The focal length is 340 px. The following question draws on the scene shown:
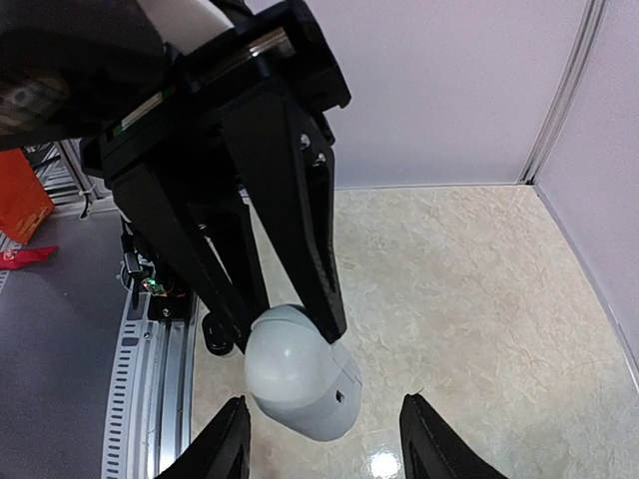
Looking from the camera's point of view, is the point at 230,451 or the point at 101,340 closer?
the point at 230,451

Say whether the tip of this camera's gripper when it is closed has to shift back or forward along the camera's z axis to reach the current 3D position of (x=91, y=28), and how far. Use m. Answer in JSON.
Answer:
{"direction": "back", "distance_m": 0.055}

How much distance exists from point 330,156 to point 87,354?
0.506 m

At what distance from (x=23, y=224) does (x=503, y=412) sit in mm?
932

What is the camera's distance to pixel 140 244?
408 mm

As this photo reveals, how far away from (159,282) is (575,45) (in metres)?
0.856

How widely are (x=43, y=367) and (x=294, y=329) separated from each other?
0.557 meters

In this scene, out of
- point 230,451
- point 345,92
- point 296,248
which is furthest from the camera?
point 345,92

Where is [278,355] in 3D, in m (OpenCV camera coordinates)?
(-0.012, 0.033, 0.091)

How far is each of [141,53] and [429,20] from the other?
1.817 feet

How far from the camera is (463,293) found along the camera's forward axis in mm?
503

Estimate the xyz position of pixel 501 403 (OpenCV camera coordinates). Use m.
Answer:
(0.249, 0.228, 0.386)

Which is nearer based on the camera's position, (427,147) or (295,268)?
(295,268)

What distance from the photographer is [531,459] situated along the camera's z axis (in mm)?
328

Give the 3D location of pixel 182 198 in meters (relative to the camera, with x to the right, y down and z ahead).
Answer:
(-0.045, -0.013, 0.105)

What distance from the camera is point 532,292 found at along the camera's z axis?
0.502 m

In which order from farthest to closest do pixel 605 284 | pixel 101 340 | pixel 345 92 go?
pixel 605 284 → pixel 101 340 → pixel 345 92

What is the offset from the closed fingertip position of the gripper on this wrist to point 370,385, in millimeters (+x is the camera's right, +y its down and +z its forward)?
(64, 139, 319)

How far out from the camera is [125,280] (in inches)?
19.90

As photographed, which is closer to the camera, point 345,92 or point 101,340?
point 345,92

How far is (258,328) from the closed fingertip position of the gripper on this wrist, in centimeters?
3.3

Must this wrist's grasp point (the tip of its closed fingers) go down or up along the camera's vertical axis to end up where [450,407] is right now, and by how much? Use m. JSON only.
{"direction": "down", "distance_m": 0.170}

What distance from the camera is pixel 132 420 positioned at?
1.188ft

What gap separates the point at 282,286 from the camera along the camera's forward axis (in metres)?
0.512

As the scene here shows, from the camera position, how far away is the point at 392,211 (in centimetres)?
62.1

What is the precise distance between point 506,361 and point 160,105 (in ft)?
1.686

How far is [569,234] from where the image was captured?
1.953 feet
